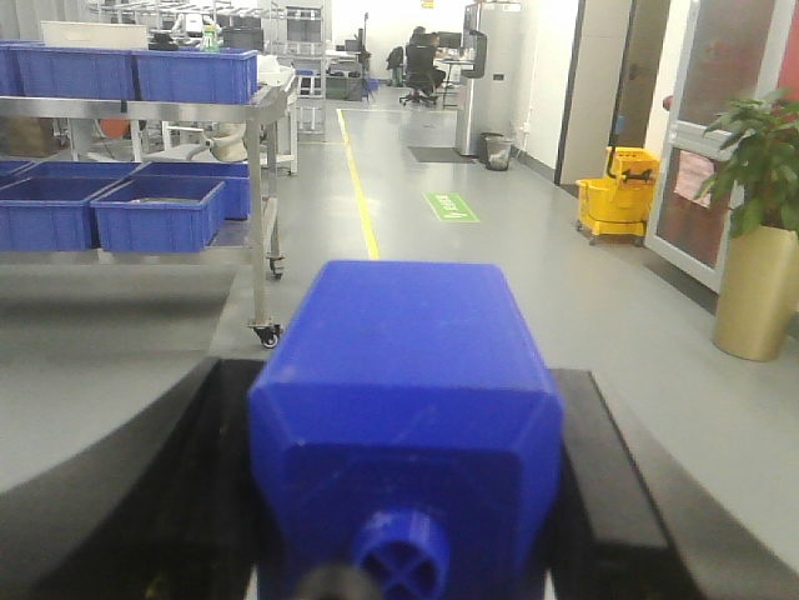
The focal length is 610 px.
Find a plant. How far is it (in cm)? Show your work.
Position in the image: (762, 165)
Edges: (748, 99), (748, 231)
Span in pixels = 231 − 99 = 132 px
True span ≈ 44.7 cm
Depth = focal length × true span ÷ span in pixels = 610 × 44.7 ÷ 132 = 206.6 cm
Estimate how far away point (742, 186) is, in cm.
224.2
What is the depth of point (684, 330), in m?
2.467
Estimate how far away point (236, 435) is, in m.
0.094
